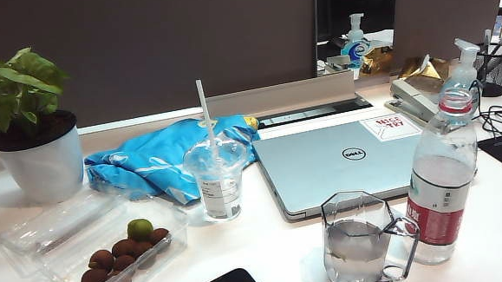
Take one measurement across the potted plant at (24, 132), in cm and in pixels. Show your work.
Real span ≈ 23.6 cm
Edge pixels: (11, 59), (36, 200)
Span in the image = √((36 − 11)² + (200 − 59)²) = 143 px
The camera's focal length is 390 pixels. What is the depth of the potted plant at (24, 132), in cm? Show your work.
Depth = focal length × real span / span in the image = 390 × 23.6 / 143 = 64.4 cm
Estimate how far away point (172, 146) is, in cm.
75.8
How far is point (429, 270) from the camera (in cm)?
49.9
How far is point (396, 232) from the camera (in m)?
0.422
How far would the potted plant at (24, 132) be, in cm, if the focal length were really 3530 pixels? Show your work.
Depth = focal length × real span / span in the image = 3530 × 23.6 / 143 = 582.6 cm
